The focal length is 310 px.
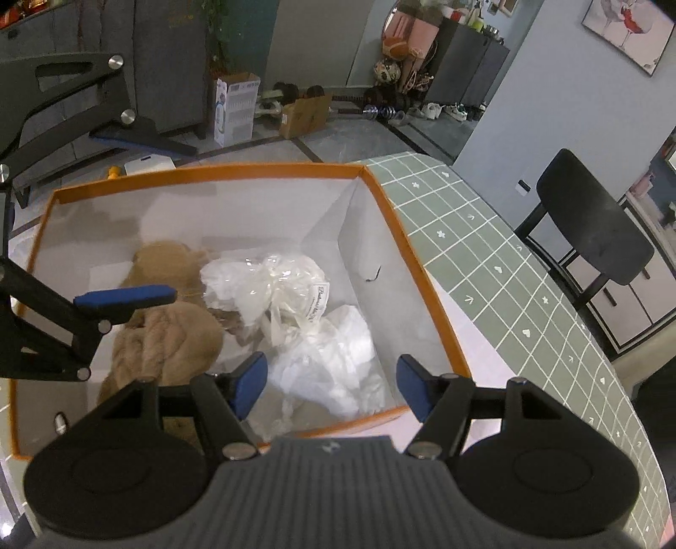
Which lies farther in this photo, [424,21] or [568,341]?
[424,21]

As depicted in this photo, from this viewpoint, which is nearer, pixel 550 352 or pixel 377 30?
pixel 550 352

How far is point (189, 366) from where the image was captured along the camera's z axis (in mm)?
188

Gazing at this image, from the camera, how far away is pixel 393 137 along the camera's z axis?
2.056m

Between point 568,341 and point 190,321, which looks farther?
point 568,341

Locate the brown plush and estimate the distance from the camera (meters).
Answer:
(169, 334), 0.199 meters

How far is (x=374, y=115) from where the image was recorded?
6.948ft

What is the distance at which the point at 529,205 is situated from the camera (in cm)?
156.2

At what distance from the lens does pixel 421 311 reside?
0.767 feet

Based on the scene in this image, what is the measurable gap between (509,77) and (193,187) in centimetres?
183.4

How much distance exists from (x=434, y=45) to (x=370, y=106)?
35.10 inches

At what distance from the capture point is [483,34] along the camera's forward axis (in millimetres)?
1995

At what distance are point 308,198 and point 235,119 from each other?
151.6 cm

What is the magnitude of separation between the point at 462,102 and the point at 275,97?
215.2 centimetres

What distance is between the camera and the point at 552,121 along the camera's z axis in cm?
120.9

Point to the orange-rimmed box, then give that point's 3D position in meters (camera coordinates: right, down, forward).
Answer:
(416, 270), at (0.062, -0.011, 0.237)

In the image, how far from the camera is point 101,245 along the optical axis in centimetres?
24.4

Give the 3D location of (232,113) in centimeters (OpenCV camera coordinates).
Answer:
(-54.5, -90.7, 143.1)

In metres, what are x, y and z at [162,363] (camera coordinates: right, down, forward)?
(-0.119, 0.054, 0.189)
